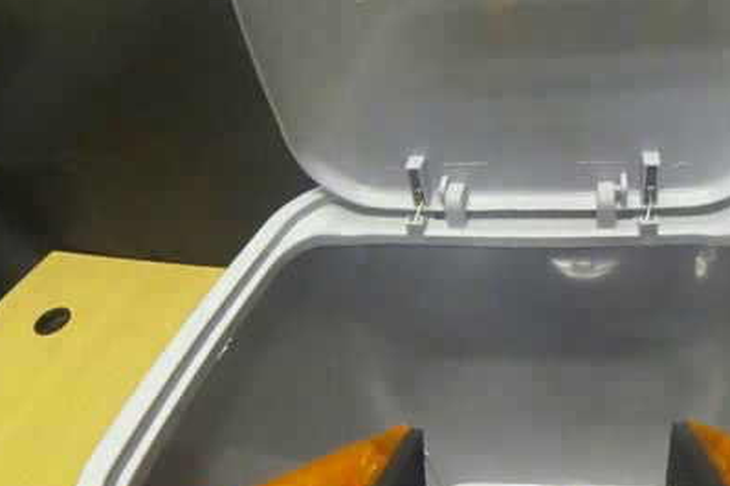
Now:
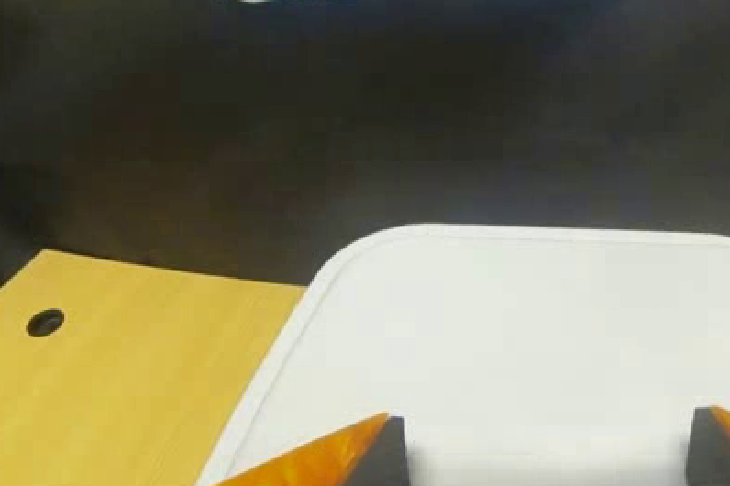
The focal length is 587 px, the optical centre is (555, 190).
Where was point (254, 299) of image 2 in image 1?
hidden
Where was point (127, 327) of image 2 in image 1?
[133, 322]
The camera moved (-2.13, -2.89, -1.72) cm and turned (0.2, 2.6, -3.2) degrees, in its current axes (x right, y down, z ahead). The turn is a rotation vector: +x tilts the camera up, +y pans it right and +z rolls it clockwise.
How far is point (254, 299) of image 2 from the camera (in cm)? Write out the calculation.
In image 1: hidden, so can't triangulate
Estimated depth ≈ 58.3 cm
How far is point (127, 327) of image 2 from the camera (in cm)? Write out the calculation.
In image 1: (133, 322)
Lens distortion: too large to triangulate
Estimated depth ≈ 50.9 cm
